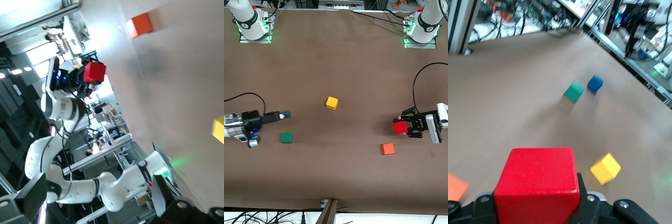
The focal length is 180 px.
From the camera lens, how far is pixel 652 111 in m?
1.169

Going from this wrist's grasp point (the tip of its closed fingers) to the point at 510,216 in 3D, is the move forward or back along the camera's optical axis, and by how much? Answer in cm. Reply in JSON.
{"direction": "back", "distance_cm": 6.0}

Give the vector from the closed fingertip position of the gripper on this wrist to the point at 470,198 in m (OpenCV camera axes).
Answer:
(-0.126, 0.073, 0.115)

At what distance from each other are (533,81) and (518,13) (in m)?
0.465

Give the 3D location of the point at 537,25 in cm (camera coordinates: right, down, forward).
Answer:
(-12.1, -47.2, 98.2)

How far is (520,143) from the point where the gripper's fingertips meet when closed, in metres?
0.253

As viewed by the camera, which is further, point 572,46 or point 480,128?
point 572,46

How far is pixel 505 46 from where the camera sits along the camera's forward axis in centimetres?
65.1

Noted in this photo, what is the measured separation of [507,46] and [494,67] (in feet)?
0.558

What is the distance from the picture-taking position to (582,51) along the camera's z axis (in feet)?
3.772

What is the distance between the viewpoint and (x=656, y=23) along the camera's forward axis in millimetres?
557

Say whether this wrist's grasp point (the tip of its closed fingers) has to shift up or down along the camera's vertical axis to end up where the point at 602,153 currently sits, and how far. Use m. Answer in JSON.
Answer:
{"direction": "down", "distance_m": 0.064}

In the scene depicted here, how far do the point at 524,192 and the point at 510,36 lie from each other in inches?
29.00

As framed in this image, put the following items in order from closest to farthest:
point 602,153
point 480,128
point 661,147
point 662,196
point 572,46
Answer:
1. point 480,128
2. point 602,153
3. point 662,196
4. point 661,147
5. point 572,46

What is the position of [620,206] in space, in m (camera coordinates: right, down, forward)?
(0.035, 0.055, 0.105)

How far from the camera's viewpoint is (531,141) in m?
0.427

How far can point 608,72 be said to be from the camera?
120.0 cm

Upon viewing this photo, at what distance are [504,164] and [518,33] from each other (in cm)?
63.1

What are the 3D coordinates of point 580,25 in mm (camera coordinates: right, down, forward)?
(162, -694, 1464)

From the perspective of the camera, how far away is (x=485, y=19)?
647 mm

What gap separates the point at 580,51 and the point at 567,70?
14.61 inches

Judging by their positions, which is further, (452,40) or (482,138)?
(452,40)

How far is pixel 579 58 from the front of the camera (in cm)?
103.5

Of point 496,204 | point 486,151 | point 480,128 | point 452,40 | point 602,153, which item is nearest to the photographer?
point 496,204

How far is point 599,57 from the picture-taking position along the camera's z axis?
4.317 feet

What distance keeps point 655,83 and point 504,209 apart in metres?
2.535

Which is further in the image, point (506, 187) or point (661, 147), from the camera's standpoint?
point (661, 147)
